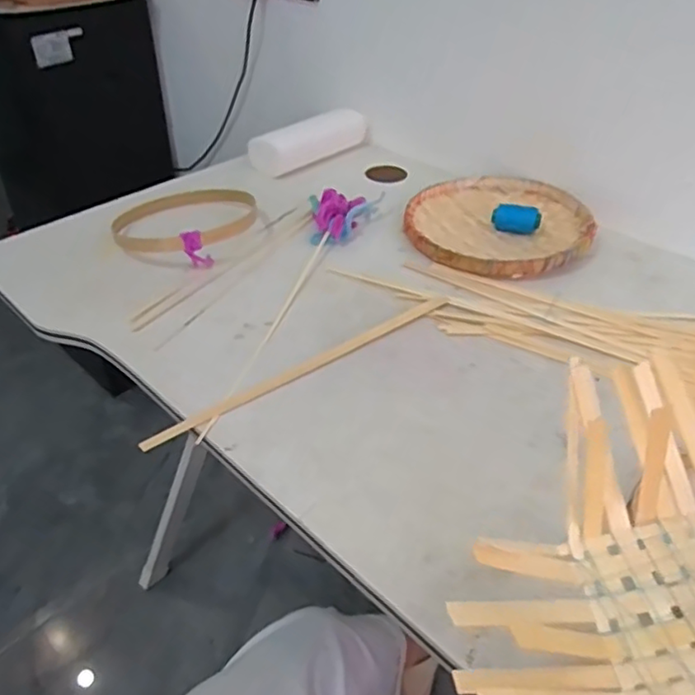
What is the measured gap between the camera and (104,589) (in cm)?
115.3

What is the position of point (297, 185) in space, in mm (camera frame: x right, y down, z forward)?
(-74, -231, 896)

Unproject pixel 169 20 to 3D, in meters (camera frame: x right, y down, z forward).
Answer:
(-0.369, -0.672, 1.279)

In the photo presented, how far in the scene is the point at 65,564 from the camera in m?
1.17

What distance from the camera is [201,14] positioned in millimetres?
1312

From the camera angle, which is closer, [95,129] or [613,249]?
[613,249]

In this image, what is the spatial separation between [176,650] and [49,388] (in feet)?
2.55

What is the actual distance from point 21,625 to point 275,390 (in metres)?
0.89

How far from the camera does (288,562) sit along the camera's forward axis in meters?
1.25

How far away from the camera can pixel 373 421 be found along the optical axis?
1.709 ft

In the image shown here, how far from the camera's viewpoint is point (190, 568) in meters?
1.21

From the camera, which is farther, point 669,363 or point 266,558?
point 266,558

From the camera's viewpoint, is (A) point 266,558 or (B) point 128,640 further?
(A) point 266,558

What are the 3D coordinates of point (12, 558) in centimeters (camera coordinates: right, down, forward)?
(-66.4, 41.9, 115.7)

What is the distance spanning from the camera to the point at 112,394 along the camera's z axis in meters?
1.54

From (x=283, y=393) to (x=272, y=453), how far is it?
69 millimetres

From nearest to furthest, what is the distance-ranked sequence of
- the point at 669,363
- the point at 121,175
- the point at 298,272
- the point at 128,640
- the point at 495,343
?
1. the point at 669,363
2. the point at 495,343
3. the point at 298,272
4. the point at 128,640
5. the point at 121,175

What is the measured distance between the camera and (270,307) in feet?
2.09

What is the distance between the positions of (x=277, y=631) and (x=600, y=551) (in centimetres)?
45.1

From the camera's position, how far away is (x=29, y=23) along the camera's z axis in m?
1.12

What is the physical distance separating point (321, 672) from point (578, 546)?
41.2 cm

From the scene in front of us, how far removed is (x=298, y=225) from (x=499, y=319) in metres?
0.28

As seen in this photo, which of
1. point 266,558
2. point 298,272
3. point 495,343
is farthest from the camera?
point 266,558
